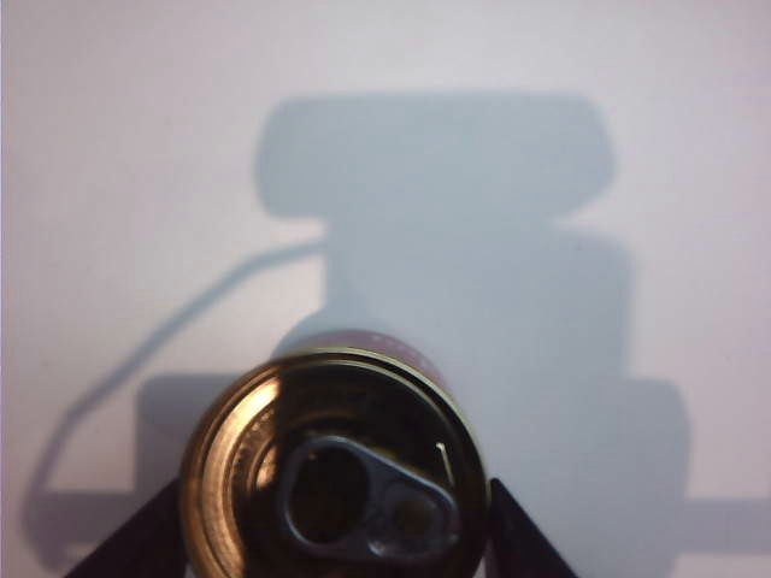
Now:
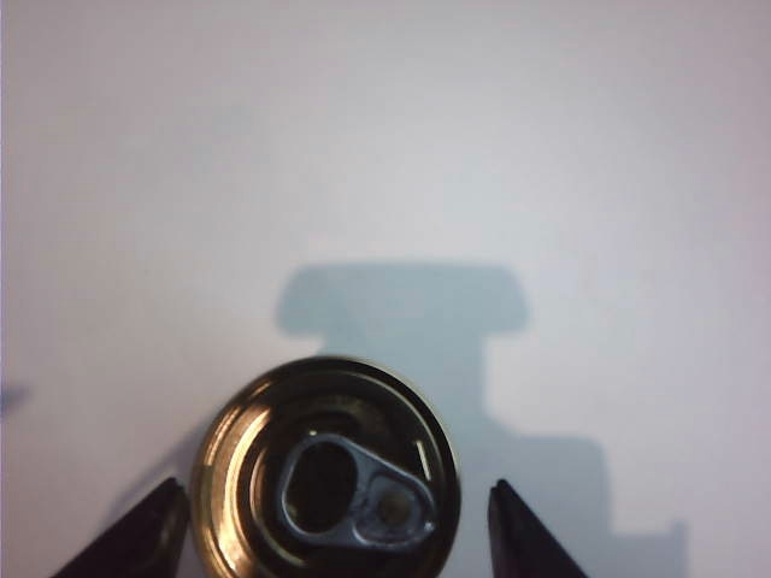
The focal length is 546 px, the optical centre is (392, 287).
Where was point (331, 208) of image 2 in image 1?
out of view
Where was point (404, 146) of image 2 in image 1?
out of view
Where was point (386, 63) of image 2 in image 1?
out of view
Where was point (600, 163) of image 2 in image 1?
out of view
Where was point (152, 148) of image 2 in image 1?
out of view
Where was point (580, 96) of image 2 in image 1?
out of view
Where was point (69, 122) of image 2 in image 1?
out of view
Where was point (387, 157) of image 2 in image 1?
out of view
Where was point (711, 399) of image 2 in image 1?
out of view
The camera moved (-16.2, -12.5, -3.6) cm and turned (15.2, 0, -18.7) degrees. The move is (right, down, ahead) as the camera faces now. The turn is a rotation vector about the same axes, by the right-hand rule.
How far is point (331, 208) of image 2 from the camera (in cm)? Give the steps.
In image 1: out of view, so can't triangulate
Depth: about 20.8 cm
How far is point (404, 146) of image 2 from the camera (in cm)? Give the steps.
In image 1: out of view, so can't triangulate
Depth: about 21.4 cm
